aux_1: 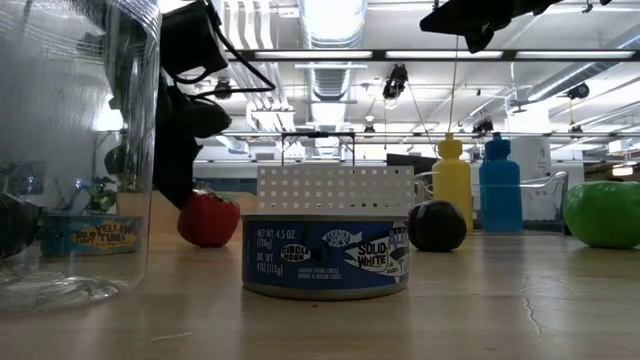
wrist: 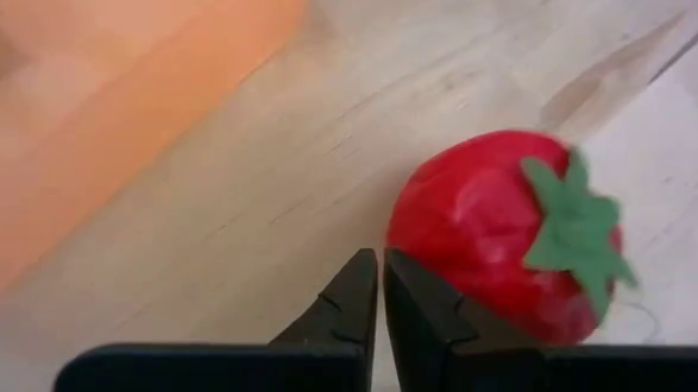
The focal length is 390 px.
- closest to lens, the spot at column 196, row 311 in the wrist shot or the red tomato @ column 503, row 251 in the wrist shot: red tomato @ column 503, row 251 in the wrist shot
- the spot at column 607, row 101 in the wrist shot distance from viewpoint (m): 0.163
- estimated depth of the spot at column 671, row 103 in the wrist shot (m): 0.168
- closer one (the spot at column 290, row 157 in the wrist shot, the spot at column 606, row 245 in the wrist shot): spot at column 606, row 245 in the wrist shot
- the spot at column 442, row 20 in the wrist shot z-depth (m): 0.154
